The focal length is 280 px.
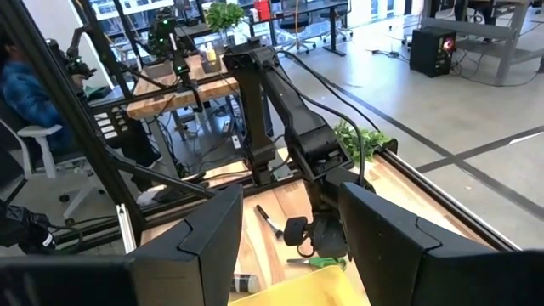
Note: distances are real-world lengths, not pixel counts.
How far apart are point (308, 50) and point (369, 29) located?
117.9 centimetres

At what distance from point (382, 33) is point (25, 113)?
5186 mm

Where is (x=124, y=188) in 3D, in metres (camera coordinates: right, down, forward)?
(-0.357, 0.092, 0.673)

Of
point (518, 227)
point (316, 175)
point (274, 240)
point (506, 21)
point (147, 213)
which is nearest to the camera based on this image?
point (316, 175)

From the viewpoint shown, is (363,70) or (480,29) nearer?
(480,29)

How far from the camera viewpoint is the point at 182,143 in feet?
9.309

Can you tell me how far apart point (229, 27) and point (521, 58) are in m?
3.357

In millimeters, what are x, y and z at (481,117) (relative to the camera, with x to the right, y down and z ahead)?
(1906, -297, 2470)

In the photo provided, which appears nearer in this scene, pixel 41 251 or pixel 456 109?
pixel 41 251

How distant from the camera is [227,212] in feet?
0.260

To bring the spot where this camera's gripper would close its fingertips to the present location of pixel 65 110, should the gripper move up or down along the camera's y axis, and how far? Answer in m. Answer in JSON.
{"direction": "up", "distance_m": 0.099}

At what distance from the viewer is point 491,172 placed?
6.177 feet

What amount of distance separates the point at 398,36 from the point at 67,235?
525.7 cm

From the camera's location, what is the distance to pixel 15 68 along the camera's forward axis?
167.3 cm

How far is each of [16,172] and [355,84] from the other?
393.5 cm

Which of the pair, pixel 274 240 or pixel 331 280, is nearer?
pixel 331 280

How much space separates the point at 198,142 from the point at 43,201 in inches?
56.46

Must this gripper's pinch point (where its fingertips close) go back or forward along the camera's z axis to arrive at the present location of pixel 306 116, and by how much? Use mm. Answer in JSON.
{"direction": "forward", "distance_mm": 344}

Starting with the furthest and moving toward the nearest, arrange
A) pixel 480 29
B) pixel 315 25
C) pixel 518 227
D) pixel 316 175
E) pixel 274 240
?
pixel 315 25
pixel 480 29
pixel 518 227
pixel 274 240
pixel 316 175

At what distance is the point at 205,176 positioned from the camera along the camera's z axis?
0.895 metres

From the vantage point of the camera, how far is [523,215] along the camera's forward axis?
1.560m

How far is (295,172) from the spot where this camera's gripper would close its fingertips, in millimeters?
723

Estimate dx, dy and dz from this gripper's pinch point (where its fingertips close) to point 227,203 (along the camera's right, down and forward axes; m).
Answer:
(-0.024, -0.002, -0.023)

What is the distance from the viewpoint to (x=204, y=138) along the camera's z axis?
2.852 metres

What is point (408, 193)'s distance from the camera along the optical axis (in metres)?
0.707

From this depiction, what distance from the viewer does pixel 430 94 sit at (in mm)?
3021

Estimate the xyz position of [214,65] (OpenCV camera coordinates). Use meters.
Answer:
(-0.357, -0.542, 1.767)
